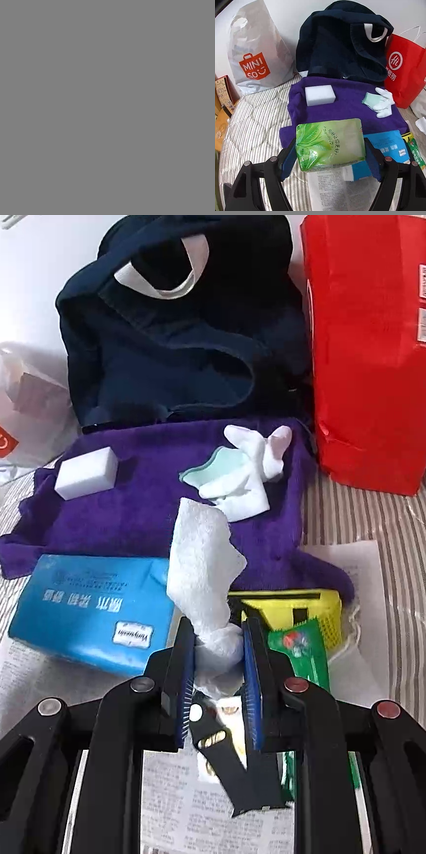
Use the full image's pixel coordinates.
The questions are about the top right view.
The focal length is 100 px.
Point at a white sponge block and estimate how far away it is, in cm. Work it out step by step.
Location: (320, 95)
Endpoints: (305, 97), (334, 93)
Span in pixels = sqrt((334 - 305)**2 + (97 - 93)**2) = 29 px
Actual span ~ 8.3 cm
Depth = focal length * actual span / span in pixels = 100 * 8.3 / 29 = 28.6 cm
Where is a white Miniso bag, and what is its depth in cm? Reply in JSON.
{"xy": [257, 53], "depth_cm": 17.3}
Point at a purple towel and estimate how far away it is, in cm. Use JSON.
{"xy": [345, 112], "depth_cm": 29.0}
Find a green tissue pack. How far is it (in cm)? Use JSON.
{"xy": [328, 144], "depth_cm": 9.5}
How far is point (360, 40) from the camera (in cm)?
25.3
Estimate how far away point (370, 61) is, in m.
0.329
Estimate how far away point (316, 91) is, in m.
0.277
